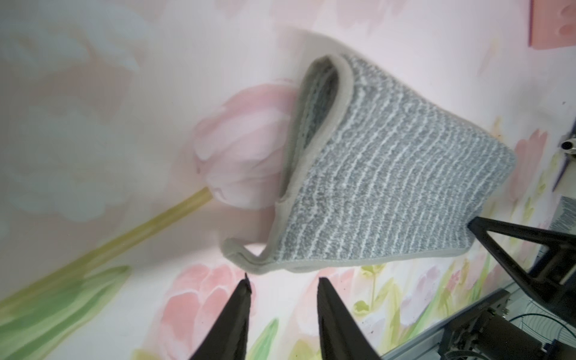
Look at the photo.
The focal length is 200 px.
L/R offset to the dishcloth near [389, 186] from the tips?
right: 6.5 cm
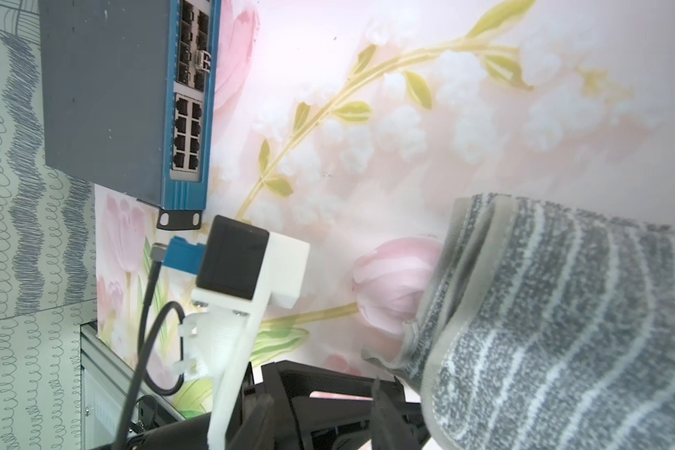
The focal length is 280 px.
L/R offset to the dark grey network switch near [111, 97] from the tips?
left: 20.6 cm
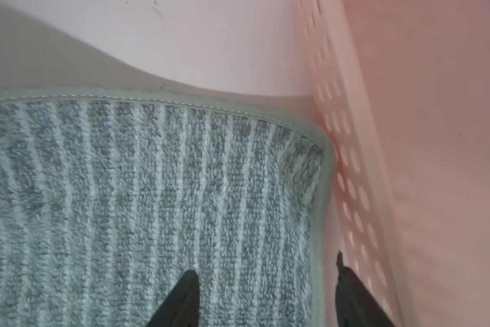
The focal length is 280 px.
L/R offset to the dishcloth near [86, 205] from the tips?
left: 9.6 cm
